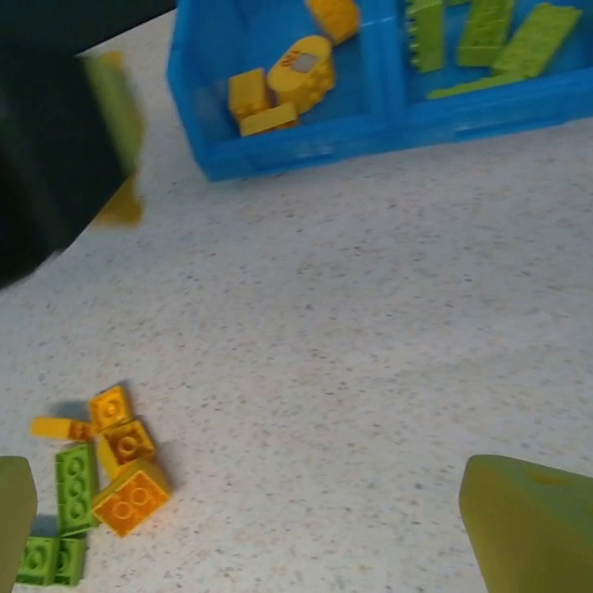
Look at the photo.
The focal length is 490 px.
To bring the slanted green brick located at (423,36) into the middle of the view after focusing on the lime-green plastic brick located at (549,25), should I tell the operator to pan right or left?
Answer: Left
Drawing a vertical divider line midway between the lime-green plastic brick located at (549,25) and the slanted green brick located at (423,36), which side of it is the slanted green brick located at (423,36) on, left or right?
Answer: Left
